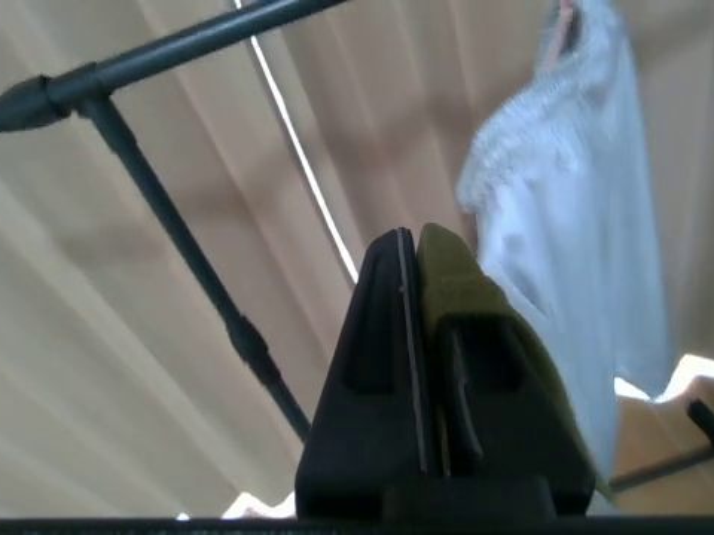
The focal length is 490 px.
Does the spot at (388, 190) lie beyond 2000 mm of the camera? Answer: No.
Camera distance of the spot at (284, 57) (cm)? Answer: Around 62.6 cm.
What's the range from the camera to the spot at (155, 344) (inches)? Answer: Around 34.8 in.
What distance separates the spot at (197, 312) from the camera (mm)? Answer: Around 895 mm.
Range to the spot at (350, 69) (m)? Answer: Around 0.669 m.
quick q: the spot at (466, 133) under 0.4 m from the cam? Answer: No.
